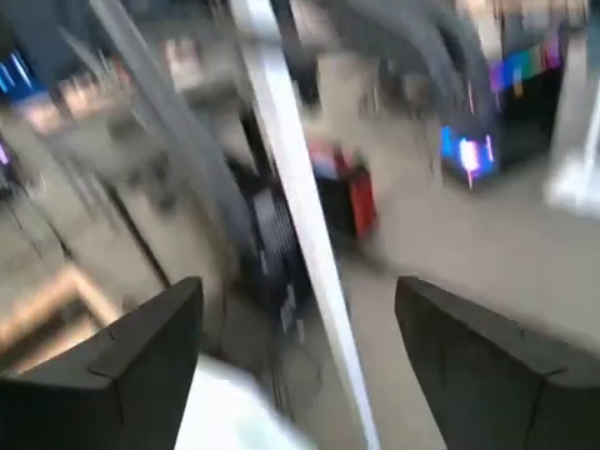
(1) Between the point at (566, 181) and the point at (381, 380), which is nearer the lens?
Solution: the point at (381, 380)
(2) Between the point at (384, 105) and the point at (186, 334), which is nearer the lens?
Solution: the point at (186, 334)
(3) Between the point at (585, 271) and the point at (570, 74), which is nearer the lens?
Solution: the point at (585, 271)
(4) Estimate the distance between the camera and the point at (111, 160).
Solution: 2.6 ft
(5) In the actual world, the point at (381, 380) is how far from the point at (566, 181)?
Solution: 4.4 ft
(6) Let me check the distance from the point at (186, 334) to the point at (111, 160).
Solution: 2.7 ft
